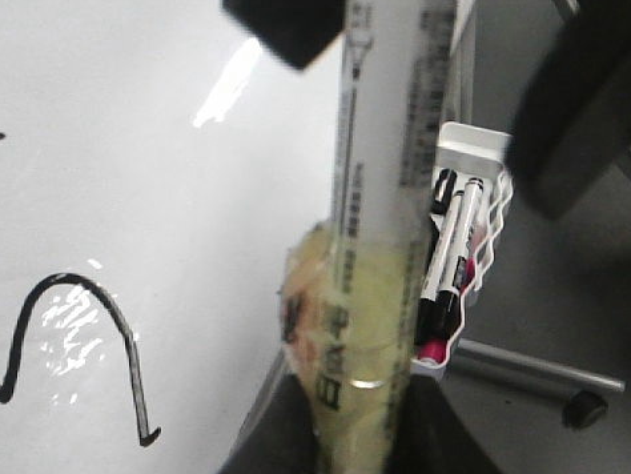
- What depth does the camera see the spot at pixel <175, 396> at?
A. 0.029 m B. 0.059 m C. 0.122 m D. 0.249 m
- D.
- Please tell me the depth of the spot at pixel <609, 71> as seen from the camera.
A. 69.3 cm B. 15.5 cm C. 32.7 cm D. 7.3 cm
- D.
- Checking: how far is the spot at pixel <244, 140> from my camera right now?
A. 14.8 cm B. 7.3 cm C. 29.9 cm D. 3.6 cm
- C.
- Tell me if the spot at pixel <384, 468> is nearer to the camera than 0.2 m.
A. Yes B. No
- A.
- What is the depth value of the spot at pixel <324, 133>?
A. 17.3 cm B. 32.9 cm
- B.
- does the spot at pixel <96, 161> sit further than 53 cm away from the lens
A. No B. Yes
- A.
